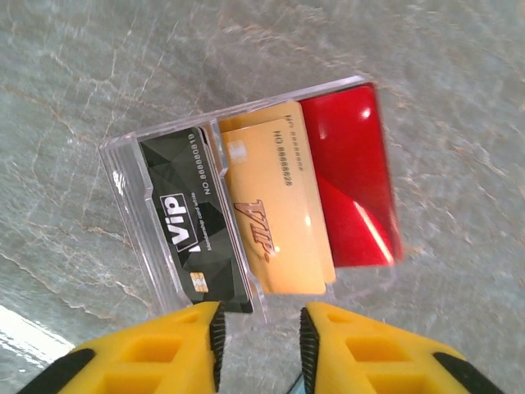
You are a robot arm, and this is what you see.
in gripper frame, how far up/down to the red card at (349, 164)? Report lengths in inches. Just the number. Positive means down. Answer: -0.9
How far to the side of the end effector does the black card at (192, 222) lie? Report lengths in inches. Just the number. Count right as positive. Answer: -1.3
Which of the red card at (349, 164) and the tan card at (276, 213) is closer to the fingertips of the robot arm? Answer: tan card
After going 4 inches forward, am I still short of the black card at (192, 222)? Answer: No
